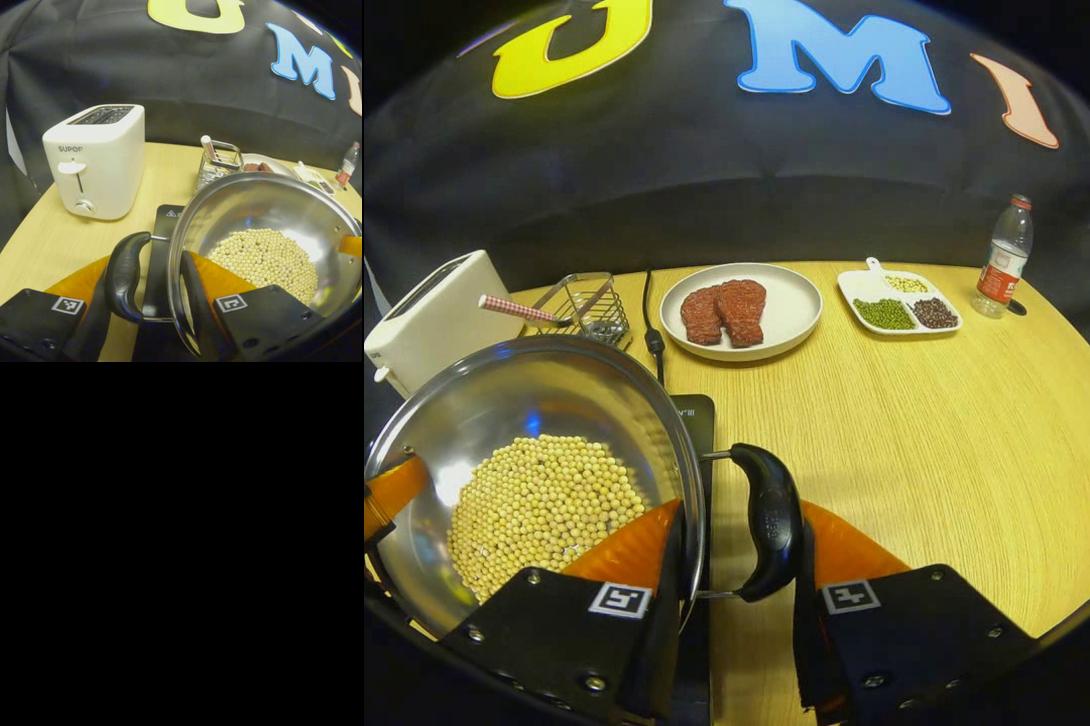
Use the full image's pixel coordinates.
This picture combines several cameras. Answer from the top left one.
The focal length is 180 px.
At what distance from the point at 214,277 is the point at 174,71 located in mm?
544

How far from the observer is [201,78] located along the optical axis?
1.445ft

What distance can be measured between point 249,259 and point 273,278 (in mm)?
52

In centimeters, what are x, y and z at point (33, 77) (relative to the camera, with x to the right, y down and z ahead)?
(-47.5, -41.6, 32.1)

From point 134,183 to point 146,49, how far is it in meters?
0.441

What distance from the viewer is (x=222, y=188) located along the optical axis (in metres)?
0.212

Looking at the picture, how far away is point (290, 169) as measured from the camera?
20.36 inches

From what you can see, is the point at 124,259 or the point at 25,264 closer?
the point at 124,259

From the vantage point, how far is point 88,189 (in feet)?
0.766

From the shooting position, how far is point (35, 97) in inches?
14.84

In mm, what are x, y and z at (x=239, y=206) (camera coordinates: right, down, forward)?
(87, 42, 245)

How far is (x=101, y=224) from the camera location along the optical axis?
0.283m

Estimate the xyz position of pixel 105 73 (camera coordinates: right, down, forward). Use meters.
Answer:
(-0.206, -0.374, 0.392)

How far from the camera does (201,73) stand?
0.431m

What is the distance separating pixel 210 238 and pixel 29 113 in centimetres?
71.0

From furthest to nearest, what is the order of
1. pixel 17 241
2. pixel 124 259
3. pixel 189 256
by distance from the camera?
pixel 17 241
pixel 189 256
pixel 124 259

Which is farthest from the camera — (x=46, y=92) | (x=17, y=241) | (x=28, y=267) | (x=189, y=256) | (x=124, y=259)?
(x=46, y=92)

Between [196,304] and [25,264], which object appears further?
[25,264]

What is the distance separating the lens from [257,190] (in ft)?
0.799

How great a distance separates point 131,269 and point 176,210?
0.175 meters

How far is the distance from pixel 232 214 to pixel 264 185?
0.226ft

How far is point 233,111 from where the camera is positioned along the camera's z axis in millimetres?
519

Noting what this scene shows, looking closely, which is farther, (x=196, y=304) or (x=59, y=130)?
(x=59, y=130)
